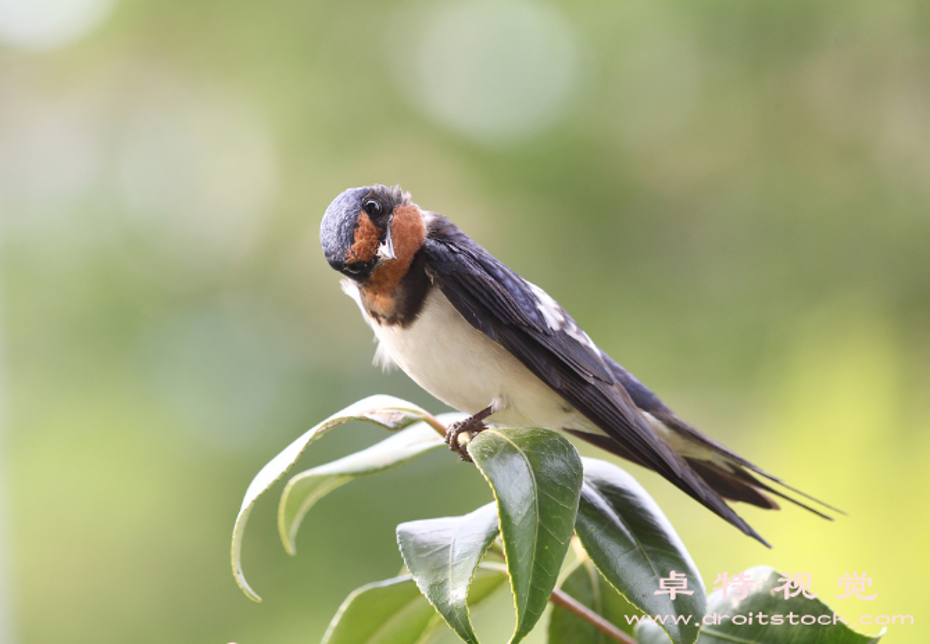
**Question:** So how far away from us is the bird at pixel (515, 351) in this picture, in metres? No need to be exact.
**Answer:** 0.30 metres

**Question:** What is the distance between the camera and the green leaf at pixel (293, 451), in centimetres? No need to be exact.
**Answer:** 25 centimetres

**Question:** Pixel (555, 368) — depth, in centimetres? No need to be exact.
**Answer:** 30 centimetres

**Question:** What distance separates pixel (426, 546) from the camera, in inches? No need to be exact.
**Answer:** 10 inches

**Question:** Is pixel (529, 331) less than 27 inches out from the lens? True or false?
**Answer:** True

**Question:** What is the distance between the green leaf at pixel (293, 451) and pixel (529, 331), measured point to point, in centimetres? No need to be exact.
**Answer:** 8 centimetres

